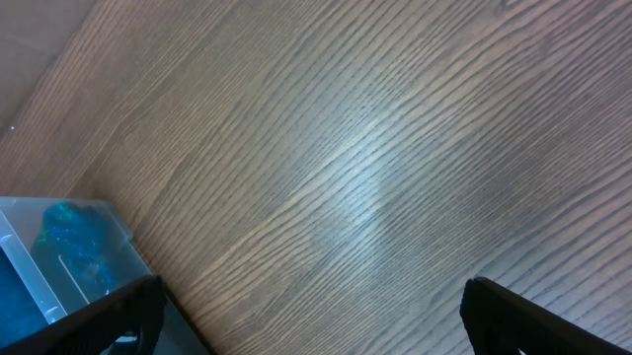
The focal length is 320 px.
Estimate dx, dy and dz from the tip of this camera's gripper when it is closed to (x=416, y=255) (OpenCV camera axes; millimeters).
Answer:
(99, 42, 212)

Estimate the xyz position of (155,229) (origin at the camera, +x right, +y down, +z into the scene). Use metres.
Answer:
(-0.198, 0.067, 0.400)

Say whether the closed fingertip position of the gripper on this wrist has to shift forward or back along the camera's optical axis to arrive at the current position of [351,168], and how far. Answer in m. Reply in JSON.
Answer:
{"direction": "forward", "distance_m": 0.231}

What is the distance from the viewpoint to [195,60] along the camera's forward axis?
14.99 inches

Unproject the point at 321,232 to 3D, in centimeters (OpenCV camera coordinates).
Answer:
(0.9, 5.9, 33.5)

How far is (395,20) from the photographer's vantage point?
1.022 feet

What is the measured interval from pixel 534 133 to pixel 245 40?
0.305 m

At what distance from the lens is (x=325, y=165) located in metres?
0.334

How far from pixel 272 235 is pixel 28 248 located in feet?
0.725

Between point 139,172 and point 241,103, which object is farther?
point 139,172

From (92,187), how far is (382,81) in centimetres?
40.1

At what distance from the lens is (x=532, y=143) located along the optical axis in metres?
0.277

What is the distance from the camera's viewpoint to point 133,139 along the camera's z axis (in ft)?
1.342

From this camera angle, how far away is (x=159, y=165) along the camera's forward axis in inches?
15.63

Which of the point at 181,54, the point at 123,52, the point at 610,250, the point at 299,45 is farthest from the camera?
the point at 123,52

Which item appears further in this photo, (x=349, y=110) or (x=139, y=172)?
(x=139, y=172)

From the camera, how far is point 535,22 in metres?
0.276

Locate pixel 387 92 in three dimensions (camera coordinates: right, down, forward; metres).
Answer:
(0.073, -0.083, 0.315)

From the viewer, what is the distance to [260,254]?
35.7cm

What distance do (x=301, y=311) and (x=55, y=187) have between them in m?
0.392

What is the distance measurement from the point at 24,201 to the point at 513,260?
1.566 ft

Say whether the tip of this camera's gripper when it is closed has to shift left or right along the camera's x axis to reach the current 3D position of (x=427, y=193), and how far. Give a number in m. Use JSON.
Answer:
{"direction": "right", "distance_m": 0.108}

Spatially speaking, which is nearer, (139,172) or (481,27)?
(481,27)

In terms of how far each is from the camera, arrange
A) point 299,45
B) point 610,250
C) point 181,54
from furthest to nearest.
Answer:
point 181,54, point 299,45, point 610,250

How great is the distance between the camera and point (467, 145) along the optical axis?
293 mm

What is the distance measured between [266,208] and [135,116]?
0.705ft

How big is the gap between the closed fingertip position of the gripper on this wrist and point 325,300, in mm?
258
